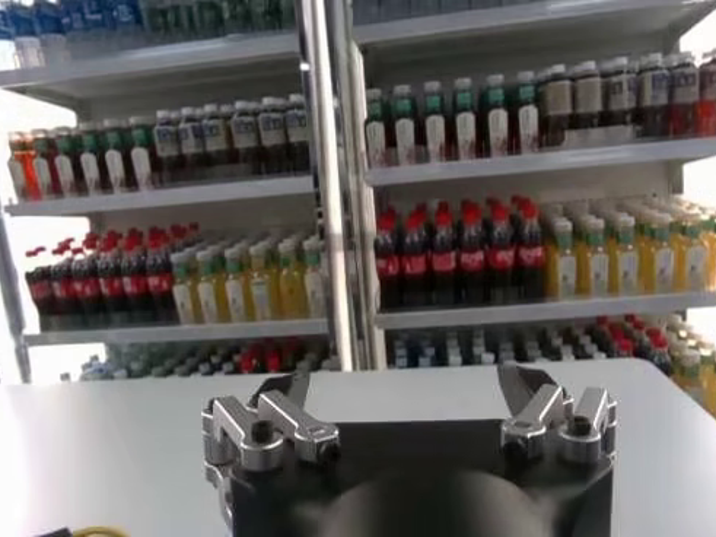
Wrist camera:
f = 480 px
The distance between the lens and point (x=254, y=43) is 119.1 cm.
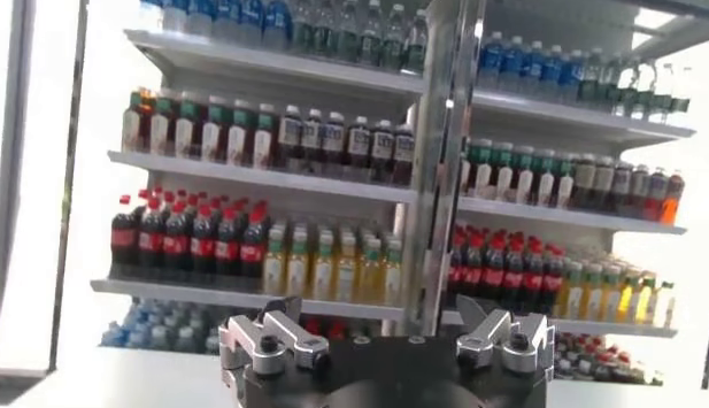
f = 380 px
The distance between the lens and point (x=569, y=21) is 152.2 cm.
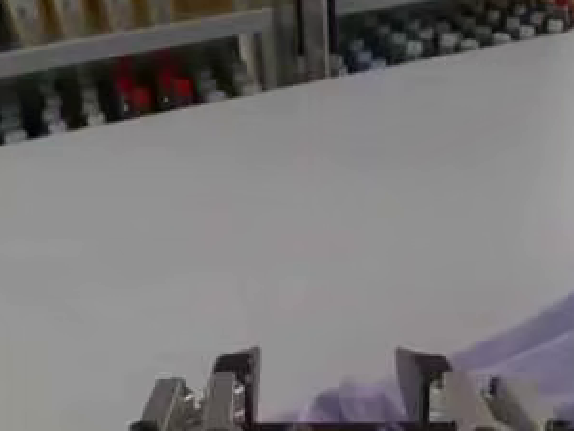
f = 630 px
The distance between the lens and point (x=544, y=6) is 143.9 cm.
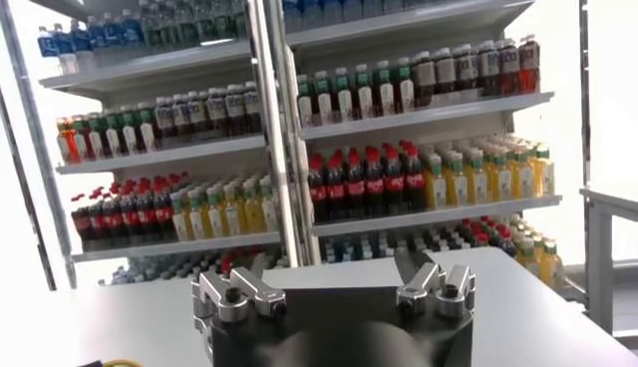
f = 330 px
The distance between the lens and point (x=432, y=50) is 142.0 cm.
